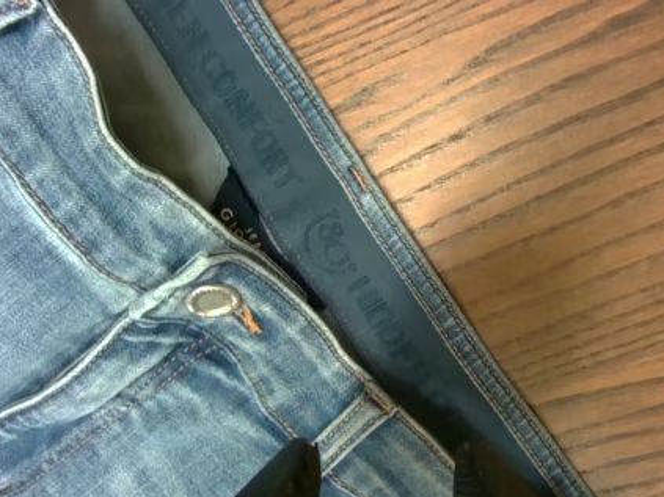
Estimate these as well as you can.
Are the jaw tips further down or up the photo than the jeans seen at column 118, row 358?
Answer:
down
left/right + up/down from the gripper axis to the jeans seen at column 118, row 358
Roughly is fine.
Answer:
0.09 m to the left, then 0.03 m down
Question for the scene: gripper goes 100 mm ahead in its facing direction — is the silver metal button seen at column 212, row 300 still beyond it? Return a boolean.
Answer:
false
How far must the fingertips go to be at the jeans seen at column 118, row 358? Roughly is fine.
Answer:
approximately 0.13 m
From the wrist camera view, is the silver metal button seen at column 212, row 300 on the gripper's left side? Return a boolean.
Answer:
true
